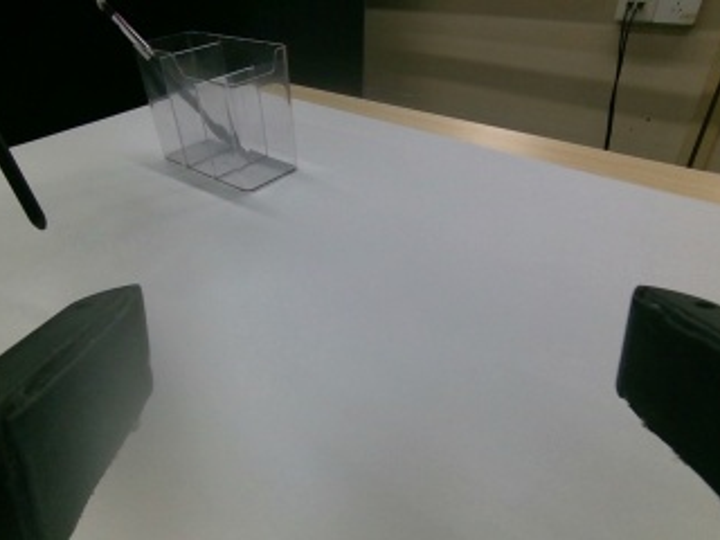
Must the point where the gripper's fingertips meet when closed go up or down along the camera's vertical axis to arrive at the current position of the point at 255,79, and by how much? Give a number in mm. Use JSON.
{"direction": "up", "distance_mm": 146}

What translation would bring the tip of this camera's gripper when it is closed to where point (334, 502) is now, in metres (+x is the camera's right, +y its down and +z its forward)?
(-0.014, 0.081, 0.069)

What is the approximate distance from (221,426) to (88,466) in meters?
0.150

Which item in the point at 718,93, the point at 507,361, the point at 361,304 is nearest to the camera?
the point at 507,361

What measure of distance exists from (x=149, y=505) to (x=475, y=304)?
18.3 cm

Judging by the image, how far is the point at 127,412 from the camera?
0.257 feet

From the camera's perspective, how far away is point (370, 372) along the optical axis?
0.233 m

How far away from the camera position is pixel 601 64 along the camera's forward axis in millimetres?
1323

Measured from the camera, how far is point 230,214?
361 mm

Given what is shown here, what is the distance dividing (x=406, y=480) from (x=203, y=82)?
30.2cm

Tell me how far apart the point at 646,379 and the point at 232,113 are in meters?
0.330

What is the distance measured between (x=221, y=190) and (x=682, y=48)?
4.257ft

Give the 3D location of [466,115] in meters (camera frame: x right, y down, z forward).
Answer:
(0.352, -0.511, 1.633)

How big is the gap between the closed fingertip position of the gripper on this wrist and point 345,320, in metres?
0.152

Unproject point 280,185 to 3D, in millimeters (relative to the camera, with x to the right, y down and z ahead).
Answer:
(-65, -69, 395)

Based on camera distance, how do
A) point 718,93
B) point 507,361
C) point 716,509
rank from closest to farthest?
1. point 716,509
2. point 507,361
3. point 718,93

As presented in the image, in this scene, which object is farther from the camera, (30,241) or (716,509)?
(30,241)

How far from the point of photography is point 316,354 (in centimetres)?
24.4

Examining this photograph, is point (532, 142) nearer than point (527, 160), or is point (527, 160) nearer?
point (527, 160)

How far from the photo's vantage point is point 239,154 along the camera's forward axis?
1.220 ft

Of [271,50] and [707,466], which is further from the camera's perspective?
[271,50]

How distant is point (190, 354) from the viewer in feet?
0.810

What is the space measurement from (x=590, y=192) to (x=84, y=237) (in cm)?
37.1

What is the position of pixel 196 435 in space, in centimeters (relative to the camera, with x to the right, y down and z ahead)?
(-7.1, 7.1, 20.8)

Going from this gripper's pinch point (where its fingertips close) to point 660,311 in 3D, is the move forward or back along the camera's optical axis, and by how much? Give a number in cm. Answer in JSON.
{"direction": "back", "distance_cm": 3.1}

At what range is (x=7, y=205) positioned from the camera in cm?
38.9

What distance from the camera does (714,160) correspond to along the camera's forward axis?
1.299 meters
